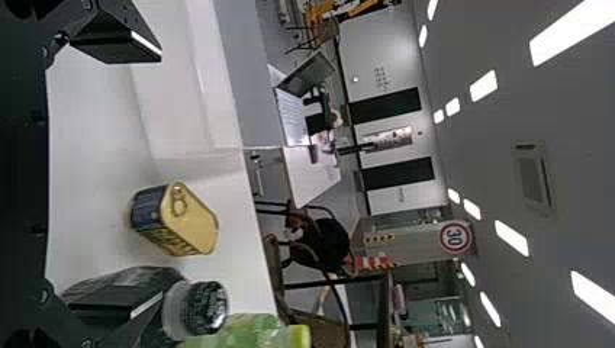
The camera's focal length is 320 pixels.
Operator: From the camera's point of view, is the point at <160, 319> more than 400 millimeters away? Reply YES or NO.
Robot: NO
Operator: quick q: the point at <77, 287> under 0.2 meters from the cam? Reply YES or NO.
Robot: NO
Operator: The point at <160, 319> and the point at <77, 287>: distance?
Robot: around 8.1 centimeters
